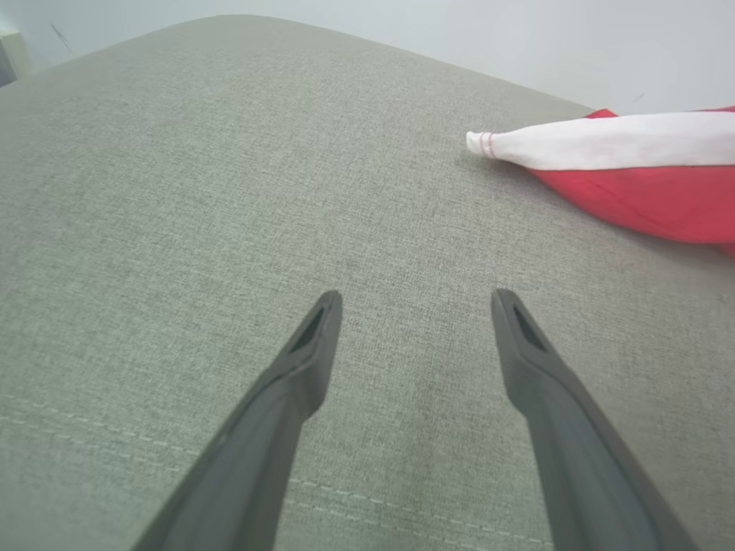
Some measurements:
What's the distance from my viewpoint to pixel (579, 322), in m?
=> 0.172 meters
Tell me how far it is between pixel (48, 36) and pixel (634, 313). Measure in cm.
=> 105.7 centimeters
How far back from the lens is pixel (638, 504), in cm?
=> 4.8 centimeters
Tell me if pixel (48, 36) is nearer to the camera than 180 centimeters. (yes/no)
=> yes
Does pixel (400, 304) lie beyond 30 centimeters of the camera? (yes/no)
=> no
